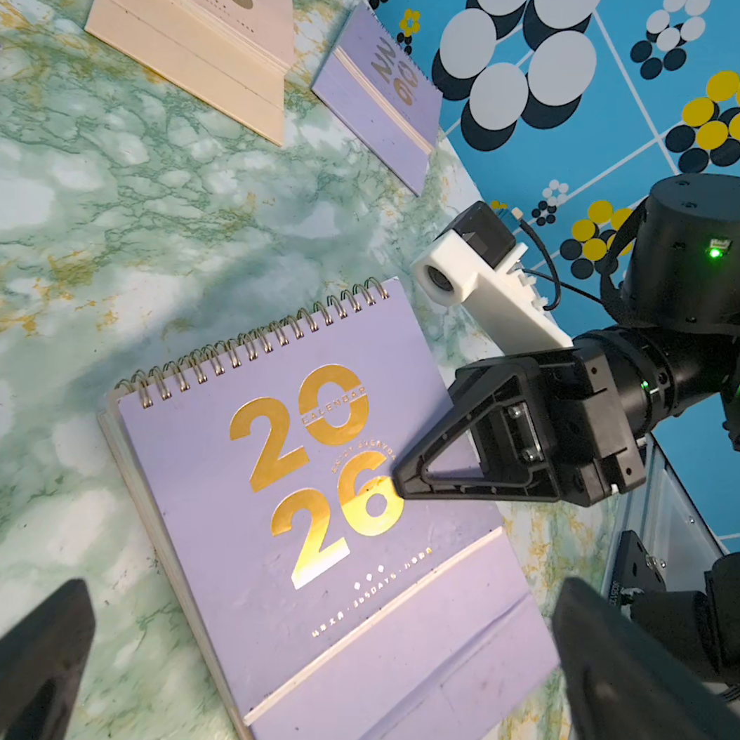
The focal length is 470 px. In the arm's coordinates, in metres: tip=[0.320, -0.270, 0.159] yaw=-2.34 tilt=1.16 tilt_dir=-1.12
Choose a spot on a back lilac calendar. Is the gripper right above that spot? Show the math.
Back lilac calendar: at (364, 615)
Going straight down, the gripper lands at: (98, 632)
Error right in the picture ~ 0.108 m
Error up in the picture ~ 0.007 m
Picture right, in the arm's axes = (cos(yaw), sin(yaw)) = (cos(-2.34), sin(-2.34)) = (-0.696, -0.718)
Picture up, in the arm's axes = (-sin(yaw), cos(yaw)) = (0.718, -0.696)
Move = error right * picture right + error up * picture up = 0.108 * (-0.696, -0.718) + 0.007 * (0.718, -0.696) = (-0.070, -0.082) m
Target = tip + move = (0.320, -0.270) + (-0.070, -0.082) = (0.250, -0.352) m
Length of the move = sqrt((-0.070)**2 + (-0.082)**2) = 0.108 m
Lined up (within 0.02 m)? 0.108 >= 0.02, so no
